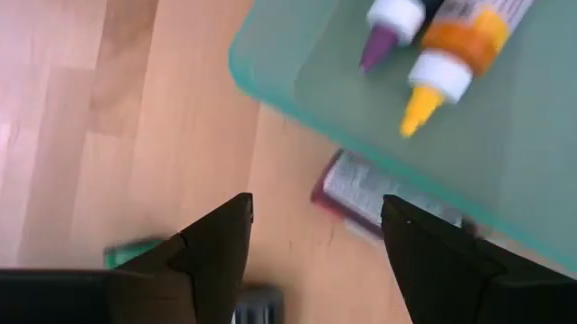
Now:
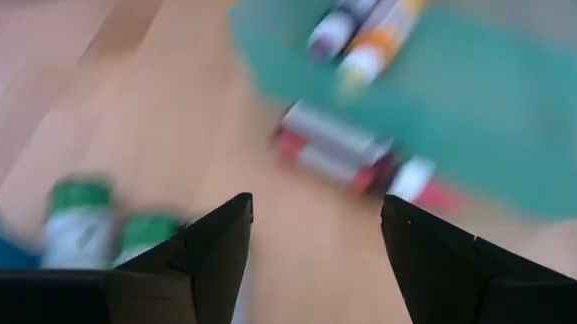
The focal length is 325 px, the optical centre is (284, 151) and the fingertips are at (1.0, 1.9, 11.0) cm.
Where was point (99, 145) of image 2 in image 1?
[138, 174]
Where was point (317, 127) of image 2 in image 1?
[361, 201]
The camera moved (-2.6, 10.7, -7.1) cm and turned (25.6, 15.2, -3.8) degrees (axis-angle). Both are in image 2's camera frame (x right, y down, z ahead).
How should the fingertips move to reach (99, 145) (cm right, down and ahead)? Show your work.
Match in image 1: (138, 174)
Lens distortion: small
Corrected for the turn = (138, 174) rotated by (-25.6, -15.2, 3.8) degrees = (-28, 341)
Disparity in y = 341 − 145 = 196 px
Pixels from centre = 341 − 151 = 190 px
Depth = (focal length × move down − pixels from centre × move ahead) ÷ disparity = (325 × 10.7 − 190 × (-7.1)) ÷ 196 = (3477.5 − (-1349)) ÷ 196 = 4826.5 ÷ 196 = 24.6 cm
Right of the camera ≈ -14.2 cm
Down from the camera ≈ -0.4 cm
From the fingertips = (right, down, depth) − fingertips = (-14.2, -0.4, 24.6) − (1.0, 1.9, 11.0) = (-15.2, -2.3, 13.6) cm
Would the fingertips close on that exact spot? no
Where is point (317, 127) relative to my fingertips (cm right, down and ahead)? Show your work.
Match in image 1: (361, 201)
Lens distortion: small
Corrected for the turn = (361, 201) rotated by (-25.6, -15.2, 3.8) degrees = (269, 373)
Disparity in y = 373 − 127 = 246 px
Pixels from centre = 373 − 151 = 222 px
Depth = (focal length × move down − pixels from centre × move ahead) ÷ disparity = (325 × 10.7 − 222 × (-7.1)) ÷ 246 = (3477.5 − (-1576.2)) ÷ 246 = 5053.7 ÷ 246 = 20.5 cm
Right of the camera = (x − centre x) × depth ÷ focal length = (317 − 284) × 20.5 ÷ 325 = 2.1 cm
Down from the camera = (y − centre y) × depth ÷ focal length = (127 − 151) × 20.5 ÷ 325 = -1.5 cm
From the fingertips = (right, down, depth) − fingertips = (2.1, -1.5, 20.5) − (1.0, 1.9, 11.0) = (1.1, -3.4, 9.5) cm
Would the fingertips close on that exact spot? no
